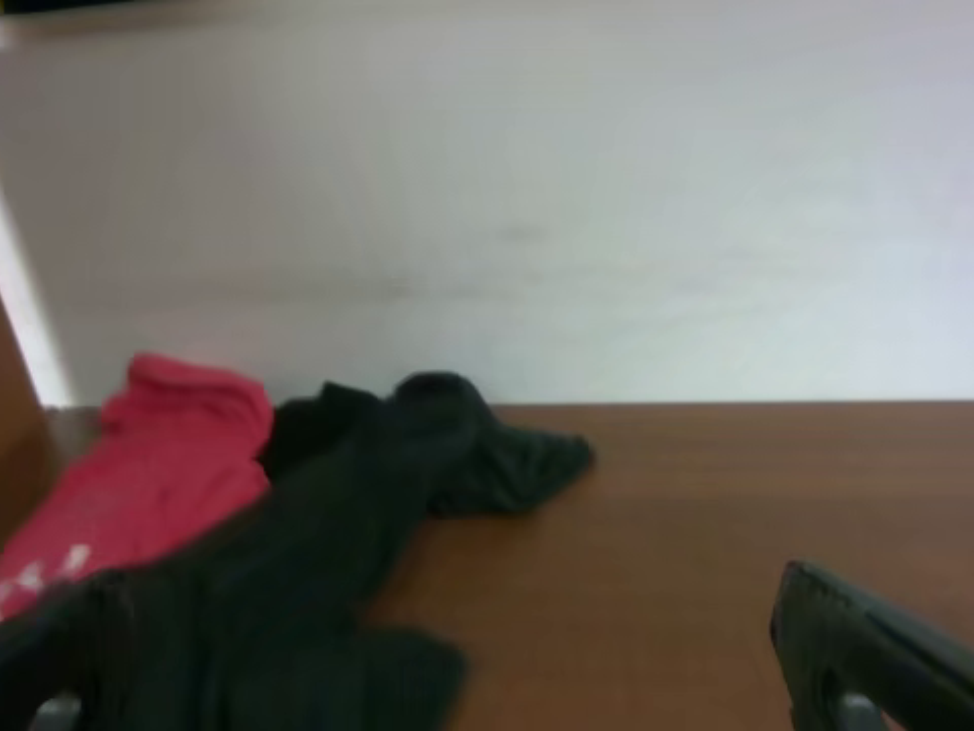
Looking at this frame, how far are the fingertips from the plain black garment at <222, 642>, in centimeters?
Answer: About 29.0cm.
